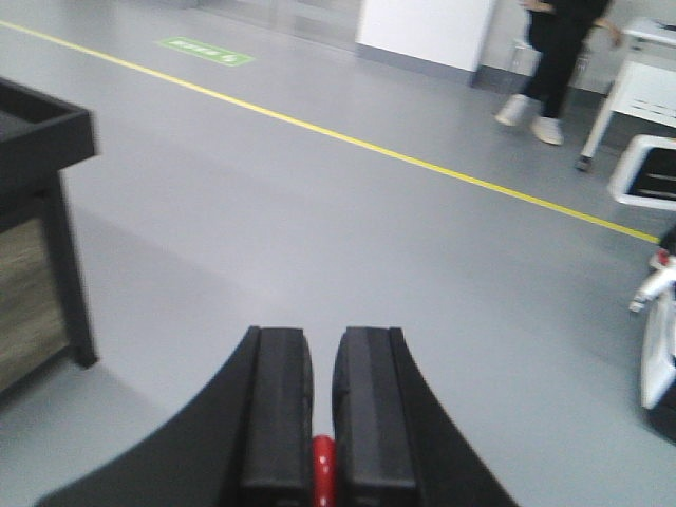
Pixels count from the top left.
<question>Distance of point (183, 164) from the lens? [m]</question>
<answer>2.45</answer>
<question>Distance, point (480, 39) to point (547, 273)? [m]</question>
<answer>2.29</answer>
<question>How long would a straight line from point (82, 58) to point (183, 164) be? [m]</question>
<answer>1.74</answer>
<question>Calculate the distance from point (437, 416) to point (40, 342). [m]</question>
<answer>1.32</answer>
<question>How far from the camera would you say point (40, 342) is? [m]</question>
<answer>1.20</answer>
